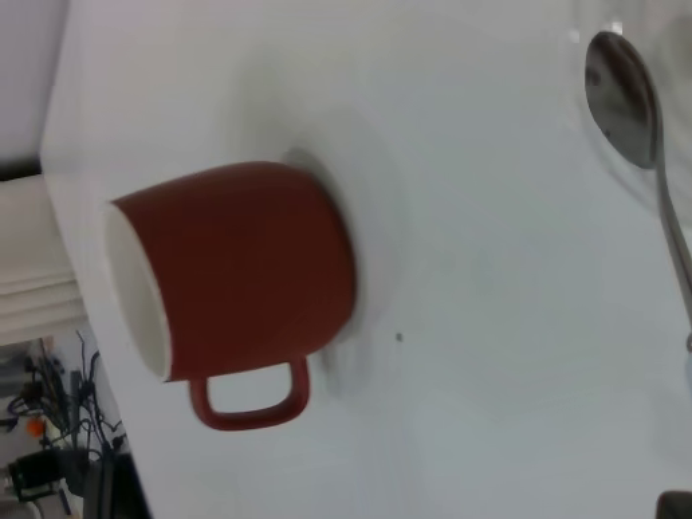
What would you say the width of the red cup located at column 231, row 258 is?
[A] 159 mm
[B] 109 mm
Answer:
B
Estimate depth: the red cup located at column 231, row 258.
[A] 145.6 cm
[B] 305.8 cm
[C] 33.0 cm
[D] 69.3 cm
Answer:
C
